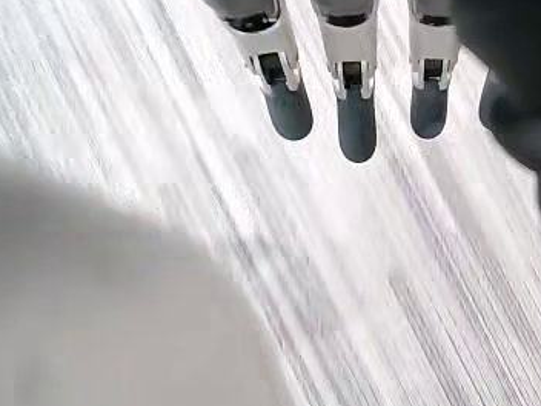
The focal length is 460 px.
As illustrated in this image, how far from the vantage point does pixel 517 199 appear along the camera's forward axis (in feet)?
1.86

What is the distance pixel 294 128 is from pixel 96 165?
1.370 feet

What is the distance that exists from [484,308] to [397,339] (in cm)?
12.3

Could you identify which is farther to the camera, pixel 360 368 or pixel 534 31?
pixel 360 368

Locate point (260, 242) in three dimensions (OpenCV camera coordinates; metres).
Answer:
(-0.009, 0.044, 0.529)

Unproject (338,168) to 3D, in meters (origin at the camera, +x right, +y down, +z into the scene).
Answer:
(0.082, -0.042, 0.551)

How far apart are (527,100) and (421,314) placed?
1.720ft

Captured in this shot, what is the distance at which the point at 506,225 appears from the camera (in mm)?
557

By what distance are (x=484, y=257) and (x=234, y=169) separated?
0.33 meters

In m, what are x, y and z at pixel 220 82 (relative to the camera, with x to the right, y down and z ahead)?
(-0.054, -0.139, 0.570)

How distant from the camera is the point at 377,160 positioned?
0.56m

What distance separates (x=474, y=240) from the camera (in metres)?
0.55

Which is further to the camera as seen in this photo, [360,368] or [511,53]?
[360,368]

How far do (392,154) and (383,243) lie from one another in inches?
4.42

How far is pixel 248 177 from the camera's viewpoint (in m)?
0.55

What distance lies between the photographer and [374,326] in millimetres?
518

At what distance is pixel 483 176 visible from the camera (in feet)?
1.86

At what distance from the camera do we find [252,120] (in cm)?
56.1

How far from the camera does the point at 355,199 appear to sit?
54.5cm

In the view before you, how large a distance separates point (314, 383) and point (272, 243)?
160 mm
